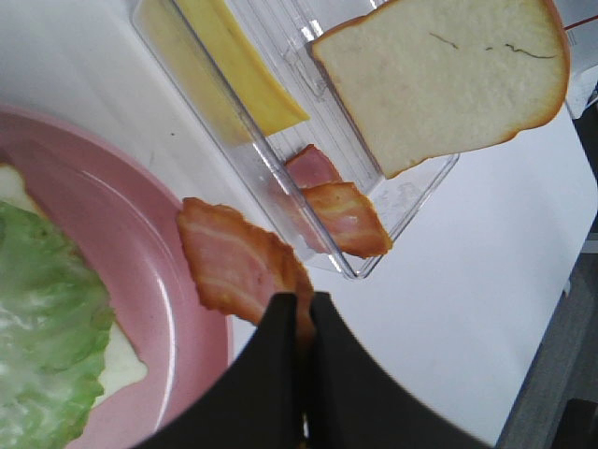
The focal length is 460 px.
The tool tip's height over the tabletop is 0.137 meters.
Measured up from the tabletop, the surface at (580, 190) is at 0.000 meters.
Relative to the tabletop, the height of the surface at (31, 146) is 0.021 meters.
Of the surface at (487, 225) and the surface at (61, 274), the surface at (487, 225) is lower.
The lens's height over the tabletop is 0.235 meters.
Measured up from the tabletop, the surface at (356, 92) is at 0.020 meters.
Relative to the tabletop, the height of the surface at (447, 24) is 0.091 meters.
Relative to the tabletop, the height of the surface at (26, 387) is 0.031 meters.
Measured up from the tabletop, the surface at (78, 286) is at 0.032 meters.
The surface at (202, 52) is 0.049 meters above the tabletop.
